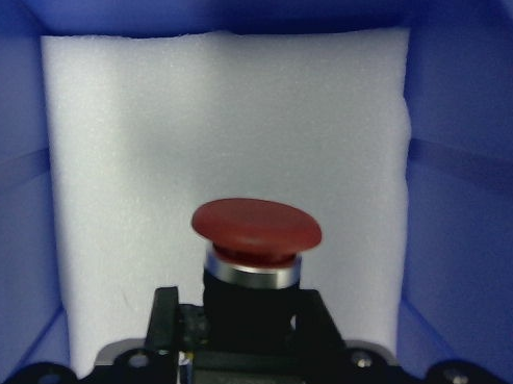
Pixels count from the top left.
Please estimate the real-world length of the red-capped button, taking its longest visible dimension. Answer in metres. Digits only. 0.035
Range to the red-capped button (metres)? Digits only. 0.128
